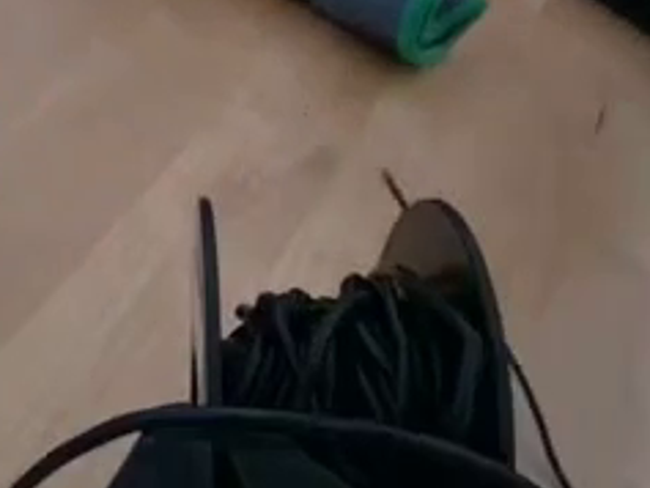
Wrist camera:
Looking at this photo, what's the depth of the surface at (511, 267)?
A. 66 cm
B. 131 cm
C. 17 cm
D. 33 cm
D
Depth to the surface at (462, 108), please.
A. 15 cm
B. 24 cm
C. 38 cm
C
Distance from the surface at (113, 116) to the surface at (270, 486)?
A. 21 cm
B. 10 cm
A
From where the camera stands, is the surface at (270, 486) or the surface at (113, 116) closer?
A. the surface at (113, 116)
B. the surface at (270, 486)
B
Is the surface at (163, 322) more in the foreground than the surface at (473, 97)?
A. Yes
B. No
A
Give me the range from the camera to the surface at (527, 89).
A. 5 cm
B. 42 cm
C. 10 cm
D. 21 cm
B
How much is the distance from the surface at (527, 89) to the surface at (163, 322)?
A. 48 cm
B. 6 cm
C. 13 cm
D. 25 cm
D
What's the straight distance from the surface at (473, 97) over to the surface at (511, 267)?
A. 9 cm
B. 19 cm
C. 2 cm
D. 4 cm
A
